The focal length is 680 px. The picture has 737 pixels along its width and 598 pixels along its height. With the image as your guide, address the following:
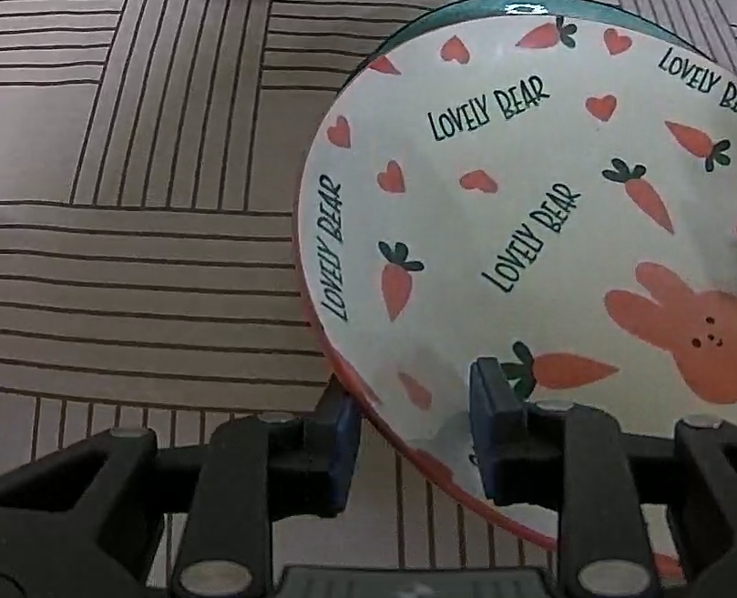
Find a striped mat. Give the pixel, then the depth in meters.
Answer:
(85, 172), 0.255 meters

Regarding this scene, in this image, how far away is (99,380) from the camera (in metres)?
0.23

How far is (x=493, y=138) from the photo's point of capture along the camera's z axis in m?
0.22

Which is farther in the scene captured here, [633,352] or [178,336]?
[178,336]

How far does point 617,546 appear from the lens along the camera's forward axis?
6.7 centimetres

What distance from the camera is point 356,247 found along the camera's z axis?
18.2cm

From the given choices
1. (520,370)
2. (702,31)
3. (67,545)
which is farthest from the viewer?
(702,31)

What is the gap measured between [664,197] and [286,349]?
143 mm

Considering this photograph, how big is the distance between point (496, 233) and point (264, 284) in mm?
87

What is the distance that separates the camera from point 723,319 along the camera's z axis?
0.20m

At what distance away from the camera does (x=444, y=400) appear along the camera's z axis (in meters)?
0.17

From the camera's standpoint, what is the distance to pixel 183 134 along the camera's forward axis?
0.871 feet

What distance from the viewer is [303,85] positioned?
0.918 ft

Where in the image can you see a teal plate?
(531, 8)

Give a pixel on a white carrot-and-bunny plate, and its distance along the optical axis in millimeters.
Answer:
[549,227], 214 millimeters

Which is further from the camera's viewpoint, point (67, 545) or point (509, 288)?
point (509, 288)

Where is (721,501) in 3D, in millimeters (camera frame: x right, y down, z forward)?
(41, 25, 71)

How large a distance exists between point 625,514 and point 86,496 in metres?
0.06

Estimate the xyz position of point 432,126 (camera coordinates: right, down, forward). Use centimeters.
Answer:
(2.0, -5.5, 21.2)

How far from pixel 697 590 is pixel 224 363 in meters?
0.19
